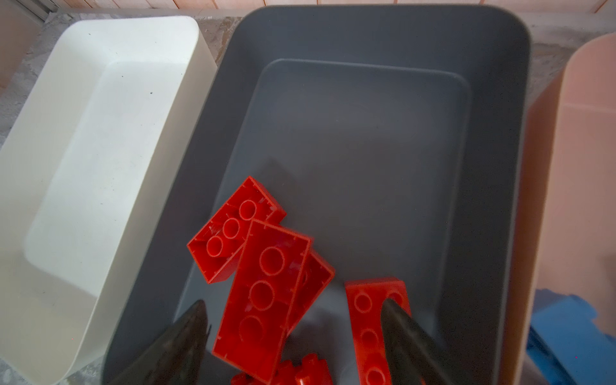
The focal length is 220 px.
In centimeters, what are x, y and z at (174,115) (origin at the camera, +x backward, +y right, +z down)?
(-16.6, -9.1, -5.3)

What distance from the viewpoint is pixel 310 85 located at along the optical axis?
18.3cm

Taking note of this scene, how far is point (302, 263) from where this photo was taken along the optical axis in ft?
0.351

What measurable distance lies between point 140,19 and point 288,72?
0.146 meters

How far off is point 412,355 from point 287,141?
0.144 m

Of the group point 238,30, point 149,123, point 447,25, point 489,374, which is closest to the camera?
point 489,374

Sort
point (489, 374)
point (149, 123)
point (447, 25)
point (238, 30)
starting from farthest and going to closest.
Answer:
point (149, 123) → point (238, 30) → point (447, 25) → point (489, 374)

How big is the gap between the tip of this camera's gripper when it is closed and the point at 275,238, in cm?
3.3

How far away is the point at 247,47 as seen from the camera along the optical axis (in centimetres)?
17.8

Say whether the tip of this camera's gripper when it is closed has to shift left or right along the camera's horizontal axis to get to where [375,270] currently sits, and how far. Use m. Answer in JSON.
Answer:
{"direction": "right", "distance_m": 0.054}

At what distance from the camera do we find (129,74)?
248 mm

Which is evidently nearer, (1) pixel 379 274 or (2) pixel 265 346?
(2) pixel 265 346

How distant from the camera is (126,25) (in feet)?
0.688

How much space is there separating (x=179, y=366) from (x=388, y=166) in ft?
0.491

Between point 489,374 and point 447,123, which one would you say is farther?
point 447,123

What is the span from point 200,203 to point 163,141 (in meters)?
0.052

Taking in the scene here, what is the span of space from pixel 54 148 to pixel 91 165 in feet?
0.172

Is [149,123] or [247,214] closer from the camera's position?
[247,214]

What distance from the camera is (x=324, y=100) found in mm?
177

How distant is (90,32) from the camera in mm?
233

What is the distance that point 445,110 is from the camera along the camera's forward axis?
0.151m

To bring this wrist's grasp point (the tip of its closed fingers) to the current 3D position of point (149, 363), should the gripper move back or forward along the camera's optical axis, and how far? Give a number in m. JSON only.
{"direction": "back", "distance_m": 0.032}

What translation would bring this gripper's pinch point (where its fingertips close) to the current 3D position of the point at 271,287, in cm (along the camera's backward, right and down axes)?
(-1.2, -0.9, -0.4)

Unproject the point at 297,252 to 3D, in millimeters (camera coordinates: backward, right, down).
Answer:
(-110, 2, 30)

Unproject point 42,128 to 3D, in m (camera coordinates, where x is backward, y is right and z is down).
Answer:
(-0.226, -0.263, -0.059)

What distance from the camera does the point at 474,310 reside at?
0.101 meters

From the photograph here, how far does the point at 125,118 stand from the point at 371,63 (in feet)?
0.824
